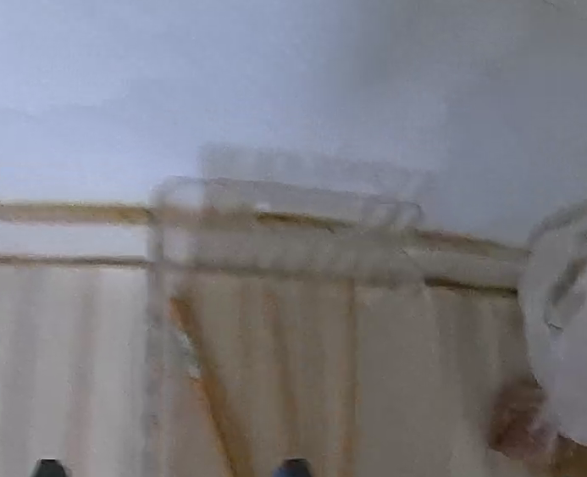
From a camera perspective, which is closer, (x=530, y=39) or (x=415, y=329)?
(x=530, y=39)

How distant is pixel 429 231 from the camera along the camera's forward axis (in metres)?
0.330

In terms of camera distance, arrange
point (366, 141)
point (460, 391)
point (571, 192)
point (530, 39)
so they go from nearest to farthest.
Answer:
1. point (530, 39)
2. point (366, 141)
3. point (571, 192)
4. point (460, 391)

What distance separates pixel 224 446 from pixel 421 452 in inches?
5.03

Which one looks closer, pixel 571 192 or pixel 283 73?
pixel 283 73

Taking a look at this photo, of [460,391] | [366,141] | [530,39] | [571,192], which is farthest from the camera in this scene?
[460,391]

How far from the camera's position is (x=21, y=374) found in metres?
0.257

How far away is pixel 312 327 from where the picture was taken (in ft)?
1.054

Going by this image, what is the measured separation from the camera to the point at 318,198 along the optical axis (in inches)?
11.45

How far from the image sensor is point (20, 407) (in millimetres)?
248

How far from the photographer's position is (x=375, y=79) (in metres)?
0.216

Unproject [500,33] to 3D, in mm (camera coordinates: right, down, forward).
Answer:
(88, -86, 193)

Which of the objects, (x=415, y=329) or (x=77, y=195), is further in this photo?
(x=415, y=329)

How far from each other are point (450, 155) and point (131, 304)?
200 mm

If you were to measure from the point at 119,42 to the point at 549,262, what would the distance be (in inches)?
10.23

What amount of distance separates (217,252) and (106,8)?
6.71 inches

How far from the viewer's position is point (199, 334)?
298 mm

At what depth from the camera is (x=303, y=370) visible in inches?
12.06

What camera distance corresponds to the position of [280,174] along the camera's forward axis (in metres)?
0.271

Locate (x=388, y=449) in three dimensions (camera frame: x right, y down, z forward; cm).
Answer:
(6.3, 12.5, 29.8)

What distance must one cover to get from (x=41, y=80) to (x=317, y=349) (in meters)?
0.217

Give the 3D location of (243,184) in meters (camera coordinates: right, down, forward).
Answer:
(-0.026, -0.029, 0.274)

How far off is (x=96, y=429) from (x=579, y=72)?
1.010ft
